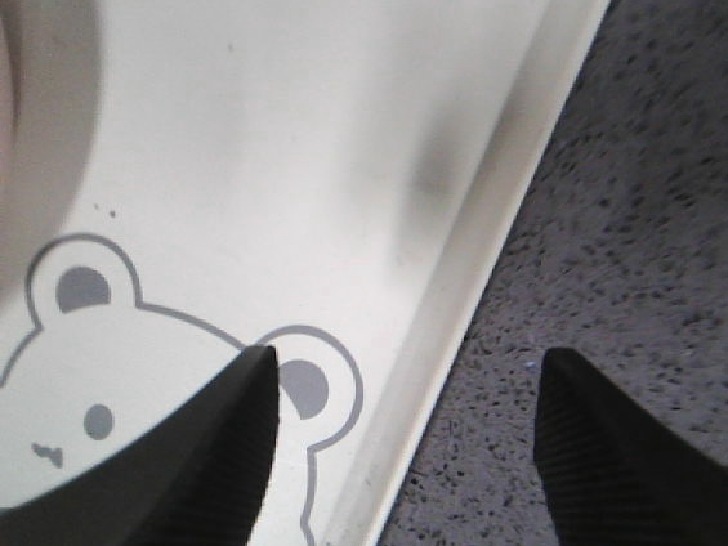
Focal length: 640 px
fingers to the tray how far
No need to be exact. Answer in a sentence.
Right now, the tray is 9 cm from the gripper tips.
